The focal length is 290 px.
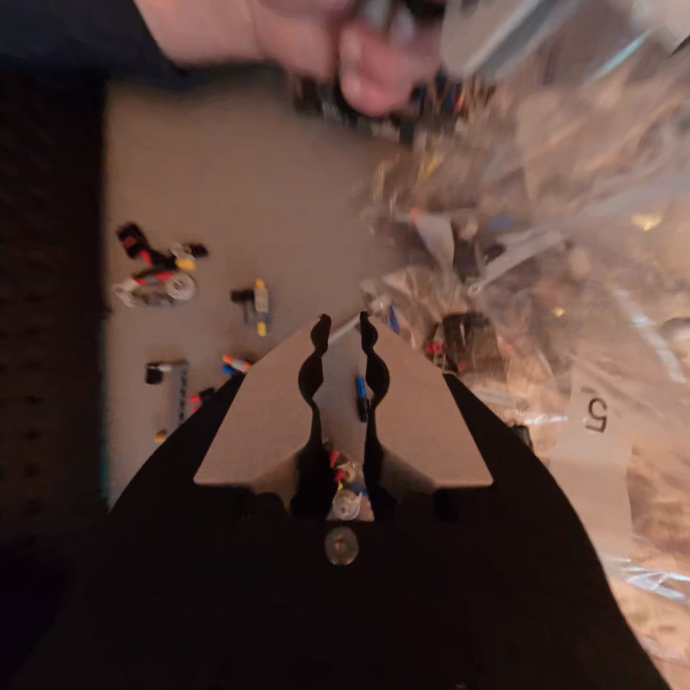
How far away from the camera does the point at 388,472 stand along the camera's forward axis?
2.79 inches

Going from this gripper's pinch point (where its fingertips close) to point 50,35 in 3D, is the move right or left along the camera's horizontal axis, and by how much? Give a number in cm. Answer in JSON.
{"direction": "left", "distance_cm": 18.1}

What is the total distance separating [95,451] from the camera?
0.623ft

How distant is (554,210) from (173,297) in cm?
24.1

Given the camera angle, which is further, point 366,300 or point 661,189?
point 366,300

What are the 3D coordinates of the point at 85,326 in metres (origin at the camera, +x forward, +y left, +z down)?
(0.195, 0.174, -0.012)

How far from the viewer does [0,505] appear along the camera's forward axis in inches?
6.74

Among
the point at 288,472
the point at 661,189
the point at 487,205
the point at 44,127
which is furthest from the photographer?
the point at 44,127

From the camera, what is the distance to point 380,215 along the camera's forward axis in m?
0.23

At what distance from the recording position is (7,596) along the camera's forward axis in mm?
165

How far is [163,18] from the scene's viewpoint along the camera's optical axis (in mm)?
165

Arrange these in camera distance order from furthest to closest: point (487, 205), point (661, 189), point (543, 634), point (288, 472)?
point (487, 205), point (661, 189), point (288, 472), point (543, 634)

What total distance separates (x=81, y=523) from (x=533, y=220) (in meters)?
0.33

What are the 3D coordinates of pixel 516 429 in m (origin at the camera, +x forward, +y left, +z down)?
(0.178, -0.105, 0.052)

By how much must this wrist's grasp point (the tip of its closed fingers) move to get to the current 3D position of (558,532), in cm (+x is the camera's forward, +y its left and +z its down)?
(-9.7, -4.0, 5.1)

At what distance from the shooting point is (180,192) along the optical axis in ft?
0.74

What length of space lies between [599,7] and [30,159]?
474 millimetres

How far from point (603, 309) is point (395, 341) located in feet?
0.55

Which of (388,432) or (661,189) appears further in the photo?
(661,189)

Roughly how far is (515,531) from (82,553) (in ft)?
0.81

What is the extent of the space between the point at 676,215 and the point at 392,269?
23.4 centimetres

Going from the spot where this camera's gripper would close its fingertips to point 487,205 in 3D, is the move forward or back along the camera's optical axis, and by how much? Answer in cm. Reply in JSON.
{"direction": "forward", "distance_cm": 2.2}

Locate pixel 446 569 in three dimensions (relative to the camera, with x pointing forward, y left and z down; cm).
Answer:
(4.7, -1.6, 3.6)

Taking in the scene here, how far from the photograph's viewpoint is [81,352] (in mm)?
191

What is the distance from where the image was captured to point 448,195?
0.22 metres

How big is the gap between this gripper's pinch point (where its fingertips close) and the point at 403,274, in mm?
89

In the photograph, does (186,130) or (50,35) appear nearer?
(50,35)
